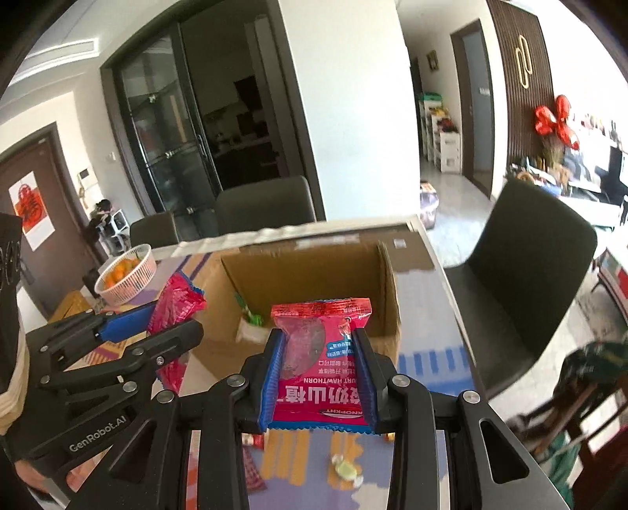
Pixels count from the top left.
Identify the one closer to the camera: the spot at (144, 232) or the spot at (503, 272).
[a] the spot at (503, 272) [b] the spot at (144, 232)
=> a
Identify the one closer to the camera: the spot at (375, 401) or the spot at (299, 69).
[a] the spot at (375, 401) [b] the spot at (299, 69)
=> a
Identify the one closer to the camera: the spot at (362, 113) or the spot at (468, 130).
[a] the spot at (468, 130) [b] the spot at (362, 113)
=> b
what is distance of the spot at (333, 437) to the camera
[a] 251 millimetres [b] 71 millimetres [c] 133 millimetres
=> a
Tell me the distance between the spot at (503, 272) and the spot at (468, 130).
[a] 1856 millimetres [b] 3053 millimetres [c] 5023 millimetres
=> b
